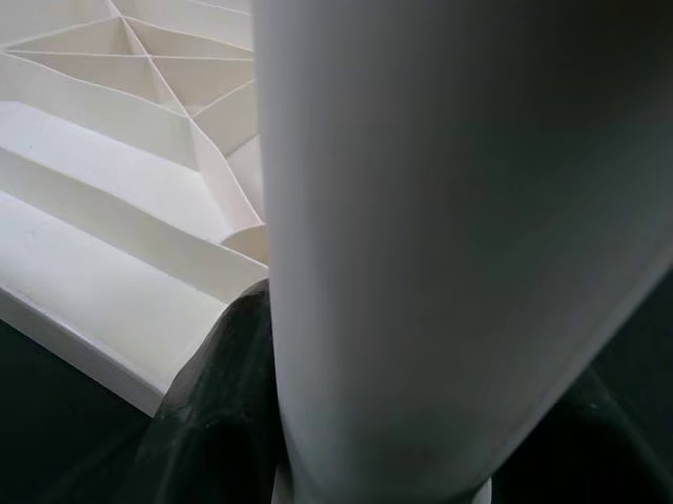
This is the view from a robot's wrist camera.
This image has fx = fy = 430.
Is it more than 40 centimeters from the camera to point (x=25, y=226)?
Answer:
no
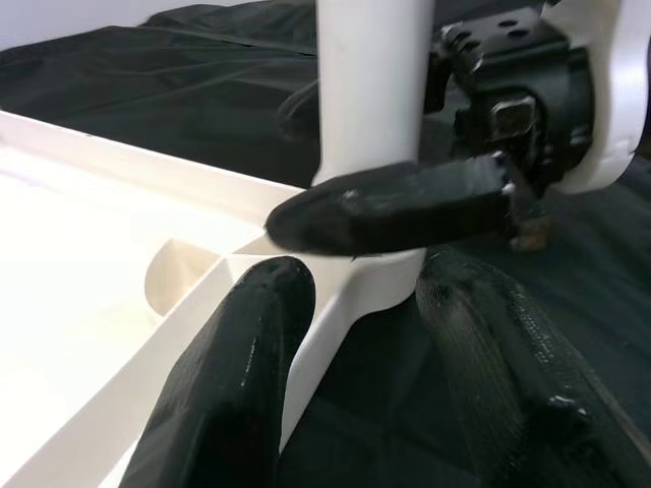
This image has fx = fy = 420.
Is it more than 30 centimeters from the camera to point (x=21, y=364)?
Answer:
no
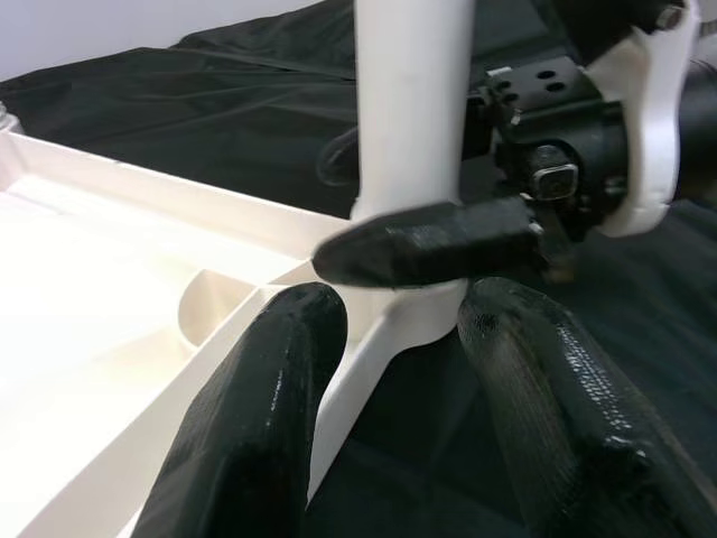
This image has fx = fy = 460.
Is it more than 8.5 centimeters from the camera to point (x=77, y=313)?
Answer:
yes
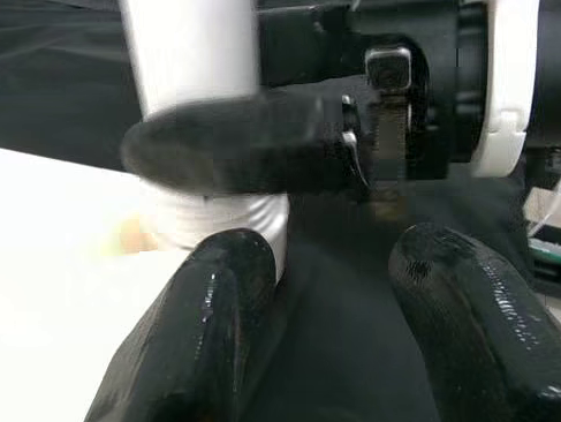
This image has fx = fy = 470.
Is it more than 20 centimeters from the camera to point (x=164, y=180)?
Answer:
no
